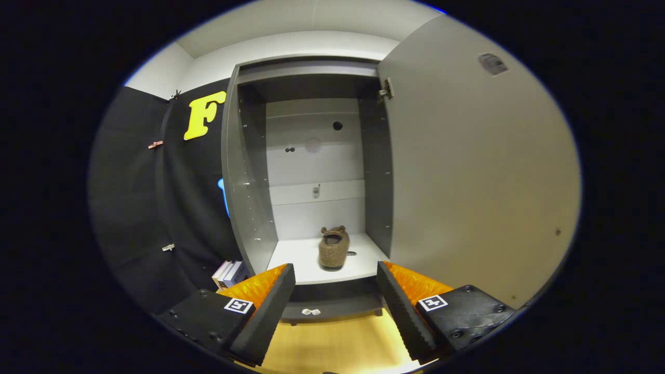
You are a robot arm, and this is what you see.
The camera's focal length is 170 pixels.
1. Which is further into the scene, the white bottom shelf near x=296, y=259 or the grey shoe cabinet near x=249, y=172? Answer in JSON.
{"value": "white bottom shelf"}
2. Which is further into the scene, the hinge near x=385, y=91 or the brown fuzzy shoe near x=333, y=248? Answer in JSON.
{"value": "brown fuzzy shoe"}
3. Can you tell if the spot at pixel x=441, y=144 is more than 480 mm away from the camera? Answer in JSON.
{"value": false}
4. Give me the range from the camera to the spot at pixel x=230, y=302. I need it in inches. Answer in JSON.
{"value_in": 2.5}
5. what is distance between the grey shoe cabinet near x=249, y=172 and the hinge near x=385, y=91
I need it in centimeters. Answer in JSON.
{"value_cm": 41.3}
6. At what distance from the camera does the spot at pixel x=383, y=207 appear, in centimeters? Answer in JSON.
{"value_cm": 46.3}
